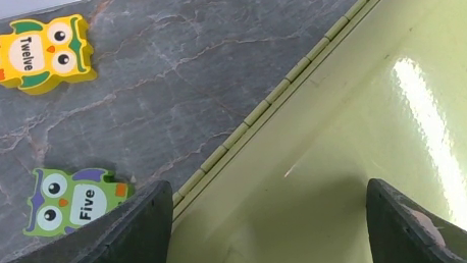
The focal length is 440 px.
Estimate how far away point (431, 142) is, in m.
0.157
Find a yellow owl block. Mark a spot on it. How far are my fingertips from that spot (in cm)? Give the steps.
Where the fingertips would meet: pixel (268, 191), depth ≈ 14.9 cm
Yellow owl block: pixel (43, 52), depth ≈ 32.9 cm
Ahead = object depth − fingertip depth = 32.9 − 14.9 = 18.0 cm
Right of the fingertips ≈ -17.1 cm
Down from the fingertips ≈ -8.1 cm
Straight-line distance = √(ahead² + right² + down²) = √(18.0² + (-17.1)² + (-8.1)²) = 26.1 cm
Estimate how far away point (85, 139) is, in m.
0.339
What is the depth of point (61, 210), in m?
0.312
